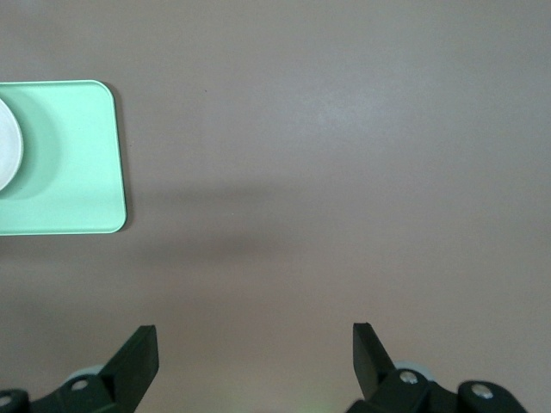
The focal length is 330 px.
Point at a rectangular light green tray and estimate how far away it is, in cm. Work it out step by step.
Pixel: (65, 189)
Opposite edges: (60, 81), (63, 234)
Apparent size = sqrt((63 - 60)^2 + (234 - 81)^2) = 153 px
Real size ≈ 27.0 cm
Distance from the camera = focal length * real size / apparent size = 330 * 27.0 / 153 = 58.2 cm
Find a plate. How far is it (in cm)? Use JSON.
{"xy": [10, 132], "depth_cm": 57.6}
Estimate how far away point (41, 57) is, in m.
0.558
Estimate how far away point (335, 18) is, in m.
0.536
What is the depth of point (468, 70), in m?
0.547
